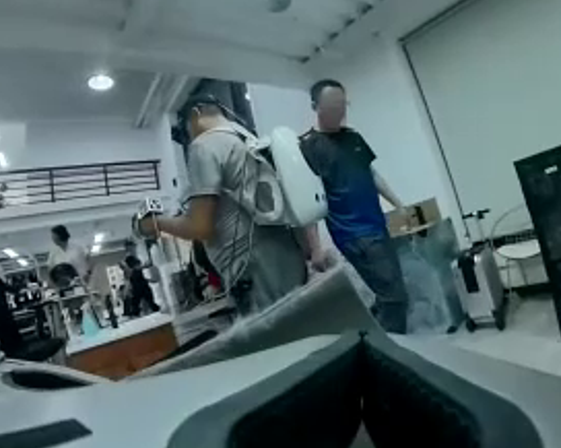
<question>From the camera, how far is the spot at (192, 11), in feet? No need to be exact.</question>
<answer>About 7 ft</answer>
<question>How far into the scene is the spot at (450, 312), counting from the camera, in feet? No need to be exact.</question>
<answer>About 7 ft</answer>
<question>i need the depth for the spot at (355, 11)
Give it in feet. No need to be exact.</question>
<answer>About 9 ft</answer>
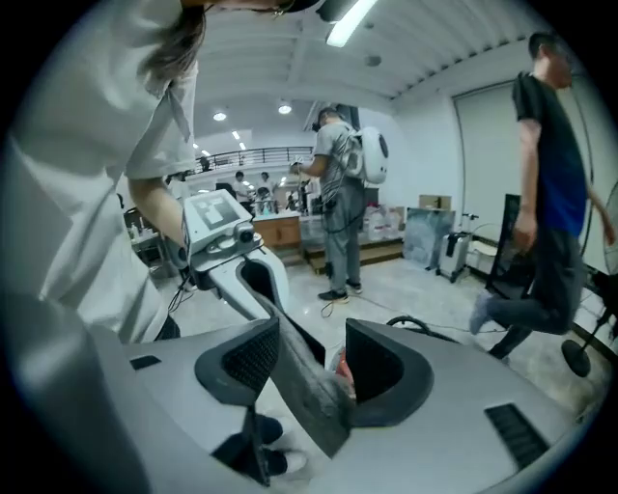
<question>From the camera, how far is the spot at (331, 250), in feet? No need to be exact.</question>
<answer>About 4 ft</answer>
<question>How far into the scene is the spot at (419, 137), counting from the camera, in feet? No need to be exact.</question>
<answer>About 6 ft</answer>
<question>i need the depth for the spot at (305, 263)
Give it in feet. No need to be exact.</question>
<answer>About 7 ft</answer>
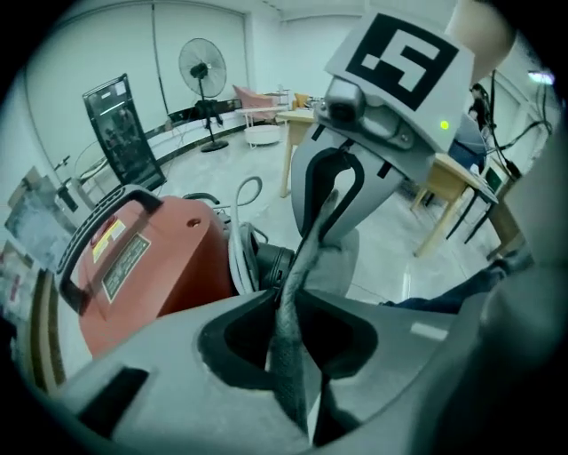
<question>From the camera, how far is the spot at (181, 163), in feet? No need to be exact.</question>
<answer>About 4 ft</answer>
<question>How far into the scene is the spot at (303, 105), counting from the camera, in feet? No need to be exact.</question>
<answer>About 8 ft</answer>
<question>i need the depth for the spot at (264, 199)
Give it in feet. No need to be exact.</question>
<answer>About 3 ft</answer>
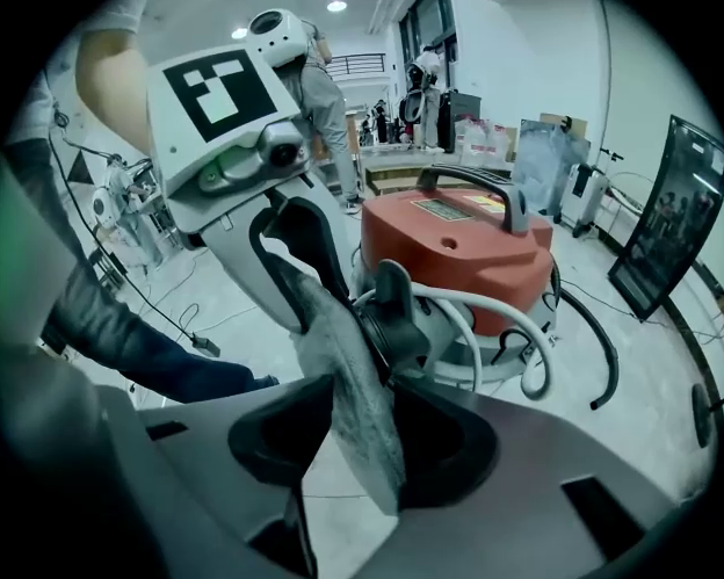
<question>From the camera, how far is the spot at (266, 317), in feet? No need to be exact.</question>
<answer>About 2 ft</answer>
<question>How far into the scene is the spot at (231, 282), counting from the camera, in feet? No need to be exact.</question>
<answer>About 3 ft</answer>
